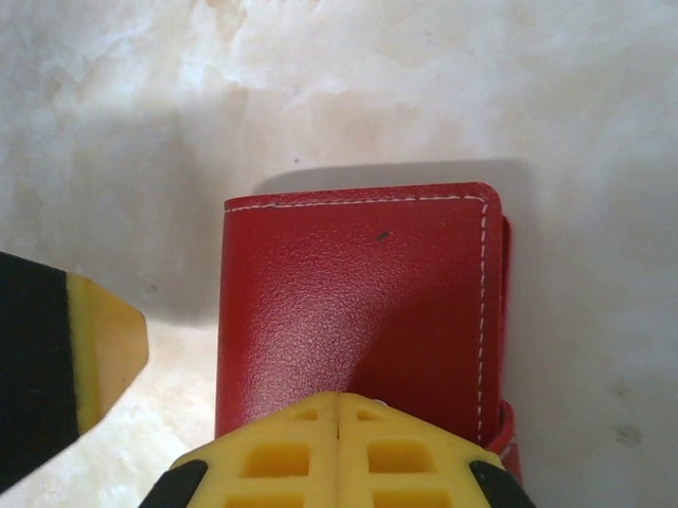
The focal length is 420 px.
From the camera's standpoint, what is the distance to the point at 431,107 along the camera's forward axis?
0.342 ft

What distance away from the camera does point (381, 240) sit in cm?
8.9

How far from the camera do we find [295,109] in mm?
123

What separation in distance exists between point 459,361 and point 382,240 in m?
0.029

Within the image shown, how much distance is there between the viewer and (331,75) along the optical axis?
0.118 m

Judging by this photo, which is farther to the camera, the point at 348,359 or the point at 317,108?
the point at 317,108

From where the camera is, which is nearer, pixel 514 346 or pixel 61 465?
pixel 514 346

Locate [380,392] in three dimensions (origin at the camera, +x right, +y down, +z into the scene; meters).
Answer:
(0.009, 0.029, 0.089)

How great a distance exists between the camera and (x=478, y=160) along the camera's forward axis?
0.098m

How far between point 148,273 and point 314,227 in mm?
85

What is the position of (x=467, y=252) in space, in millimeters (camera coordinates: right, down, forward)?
(26, -1, 83)

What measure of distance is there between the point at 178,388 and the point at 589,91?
14.5 cm

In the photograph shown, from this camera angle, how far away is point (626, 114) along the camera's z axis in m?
0.085

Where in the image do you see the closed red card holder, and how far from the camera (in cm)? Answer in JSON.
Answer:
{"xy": [361, 306], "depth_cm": 9.0}

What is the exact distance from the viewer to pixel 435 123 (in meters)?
0.103

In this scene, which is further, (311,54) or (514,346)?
(311,54)

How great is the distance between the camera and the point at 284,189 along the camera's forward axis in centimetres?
12.4

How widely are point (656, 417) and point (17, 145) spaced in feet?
0.845
